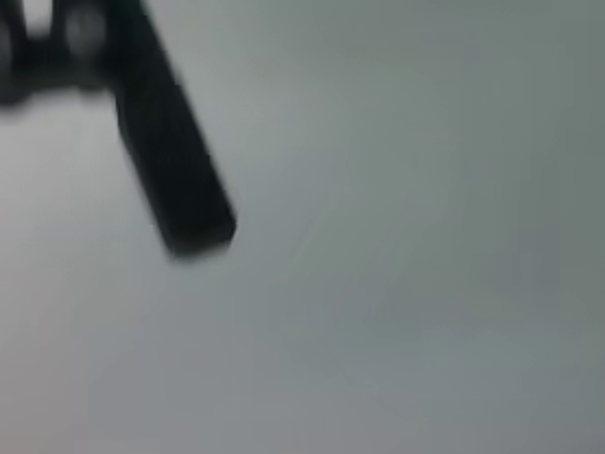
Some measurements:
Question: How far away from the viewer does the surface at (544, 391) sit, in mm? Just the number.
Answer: 275

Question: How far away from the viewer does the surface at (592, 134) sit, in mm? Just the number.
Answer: 297

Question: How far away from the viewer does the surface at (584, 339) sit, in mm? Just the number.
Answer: 278

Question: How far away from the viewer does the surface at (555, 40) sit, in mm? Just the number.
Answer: 309

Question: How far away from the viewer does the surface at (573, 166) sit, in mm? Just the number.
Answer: 295

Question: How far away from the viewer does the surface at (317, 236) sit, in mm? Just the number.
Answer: 298

